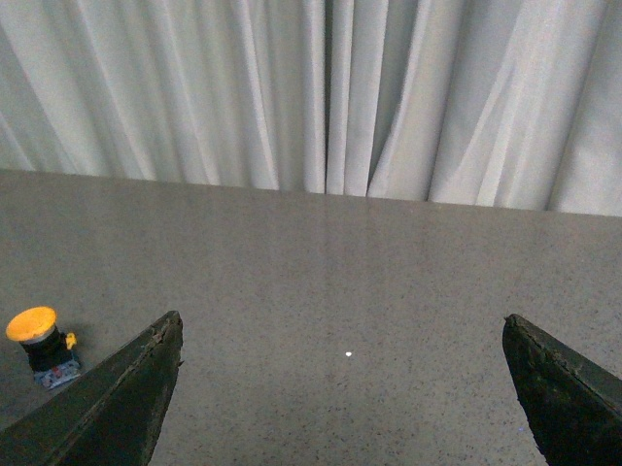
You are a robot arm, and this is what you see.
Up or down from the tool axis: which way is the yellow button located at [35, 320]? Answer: Down.
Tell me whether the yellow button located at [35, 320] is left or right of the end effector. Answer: Left.
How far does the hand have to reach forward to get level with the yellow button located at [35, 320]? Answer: 0.178 meters.
